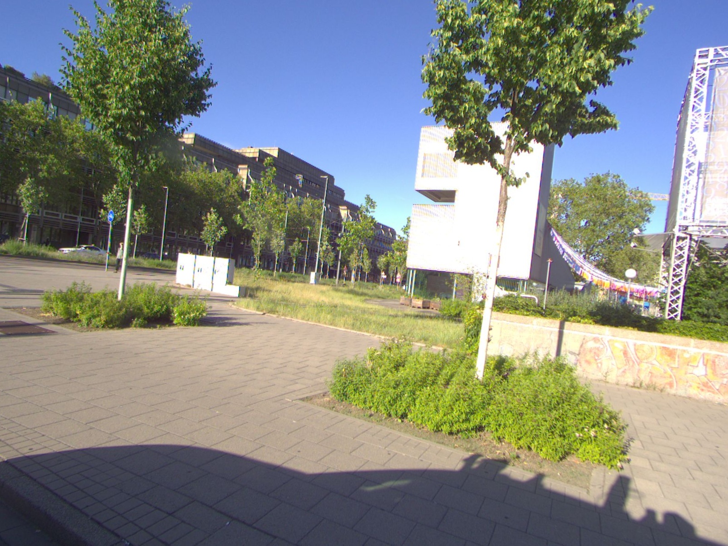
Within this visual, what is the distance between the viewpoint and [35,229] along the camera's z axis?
6135 cm

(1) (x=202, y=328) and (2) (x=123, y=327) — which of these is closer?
(2) (x=123, y=327)

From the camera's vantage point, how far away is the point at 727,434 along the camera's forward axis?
17.4 ft

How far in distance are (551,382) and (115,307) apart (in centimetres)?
697

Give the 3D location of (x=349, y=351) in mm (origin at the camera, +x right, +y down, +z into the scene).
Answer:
(-269, 1342, 7985)

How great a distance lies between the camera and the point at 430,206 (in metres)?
35.4

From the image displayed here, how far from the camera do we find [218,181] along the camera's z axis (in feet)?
256

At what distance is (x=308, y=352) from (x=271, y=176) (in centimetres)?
2096

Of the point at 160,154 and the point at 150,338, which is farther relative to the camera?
the point at 160,154

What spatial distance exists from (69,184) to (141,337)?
58.3m

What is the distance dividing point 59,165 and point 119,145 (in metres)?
53.1

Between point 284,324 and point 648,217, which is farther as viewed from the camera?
point 648,217

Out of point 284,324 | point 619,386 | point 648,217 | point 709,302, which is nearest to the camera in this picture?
point 619,386

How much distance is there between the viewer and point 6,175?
54.4 meters

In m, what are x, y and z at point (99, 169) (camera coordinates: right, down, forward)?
(-37.86, -14.18, 64.71)

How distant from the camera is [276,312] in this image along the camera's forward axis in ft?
39.7

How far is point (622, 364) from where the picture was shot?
7763mm

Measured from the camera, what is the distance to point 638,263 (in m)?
67.7

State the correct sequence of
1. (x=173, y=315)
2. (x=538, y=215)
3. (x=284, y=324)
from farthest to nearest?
(x=538, y=215) > (x=284, y=324) > (x=173, y=315)

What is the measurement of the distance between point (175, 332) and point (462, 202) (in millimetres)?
29018

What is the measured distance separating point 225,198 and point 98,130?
72.5 metres

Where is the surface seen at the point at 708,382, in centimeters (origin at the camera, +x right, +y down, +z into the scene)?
(555, 171, 718)

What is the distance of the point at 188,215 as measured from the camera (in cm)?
6837
